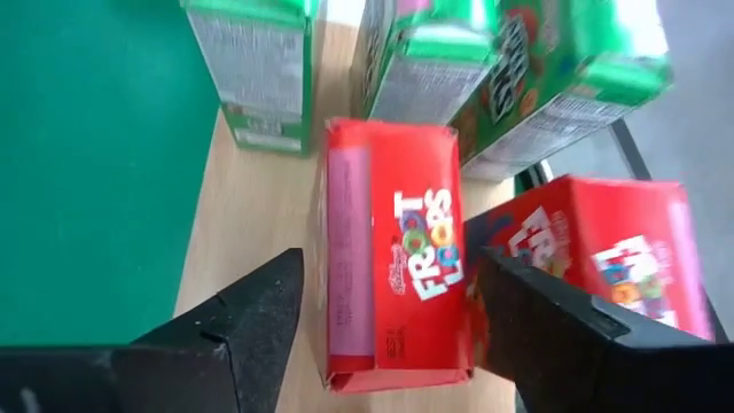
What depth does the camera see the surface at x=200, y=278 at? Its depth is about 203 mm.
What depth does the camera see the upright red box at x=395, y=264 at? Its depth is about 96 mm.
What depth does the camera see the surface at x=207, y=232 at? Its depth is about 210 mm.
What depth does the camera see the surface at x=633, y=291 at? Its depth is about 107 mm.
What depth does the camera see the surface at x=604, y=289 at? Its depth is about 108 mm.
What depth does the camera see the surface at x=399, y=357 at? Its depth is about 91 mm.
